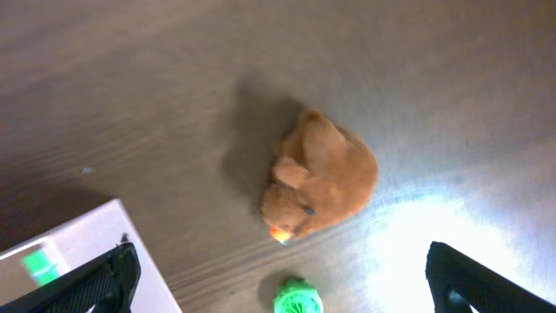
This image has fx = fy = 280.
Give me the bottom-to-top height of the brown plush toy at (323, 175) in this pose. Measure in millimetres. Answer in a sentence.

It stands 79 mm high.

